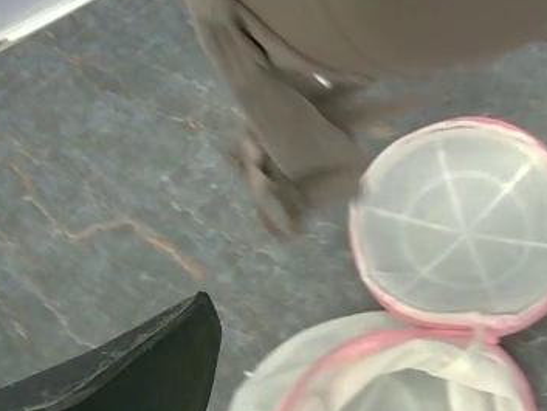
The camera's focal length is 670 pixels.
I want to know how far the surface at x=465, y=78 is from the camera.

509 mm

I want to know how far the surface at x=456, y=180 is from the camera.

463 mm

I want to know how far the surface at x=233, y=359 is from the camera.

457 mm

